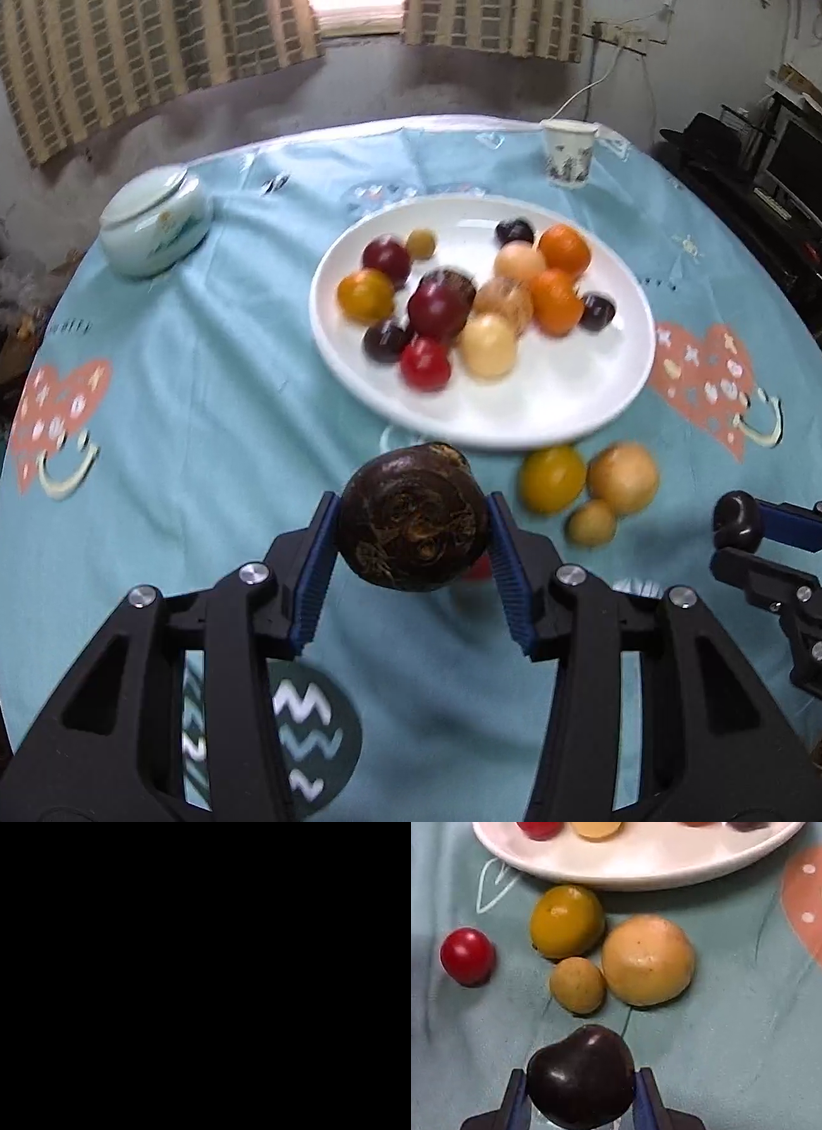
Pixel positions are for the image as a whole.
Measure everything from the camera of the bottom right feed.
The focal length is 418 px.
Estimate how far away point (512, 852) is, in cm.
26.6
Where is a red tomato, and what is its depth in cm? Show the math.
Position in the image: (469, 954)
Opposite edges: (453, 978), (482, 934)
Apparent size = sqrt((482 - 453)^2 + (978 - 934)^2) = 53 px
Physical size ≈ 3.0 cm
Distance from the camera = focal length * physical size / apparent size = 418 * 3.0 / 53 = 23.7 cm
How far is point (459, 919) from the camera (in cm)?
27.0
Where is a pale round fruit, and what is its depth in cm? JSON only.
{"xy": [648, 960], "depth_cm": 19.0}
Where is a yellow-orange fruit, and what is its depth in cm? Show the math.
Position in the image: (565, 920)
Opposite edges: (528, 930), (604, 912)
Apparent size = sqrt((604 - 528)^2 + (930 - 912)^2) = 78 px
Physical size ≈ 4.1 cm
Distance from the camera = focal length * physical size / apparent size = 418 * 4.1 / 78 = 22.0 cm
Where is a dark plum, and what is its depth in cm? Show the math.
Position in the image: (580, 1087)
Opposite edges: (536, 1107), (631, 1055)
Apparent size = sqrt((631 - 536)^2 + (1107 - 1055)^2) = 108 px
Physical size ≈ 3.1 cm
Distance from the camera = focal length * physical size / apparent size = 418 * 3.1 / 108 = 12.0 cm
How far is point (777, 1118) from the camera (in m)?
0.164
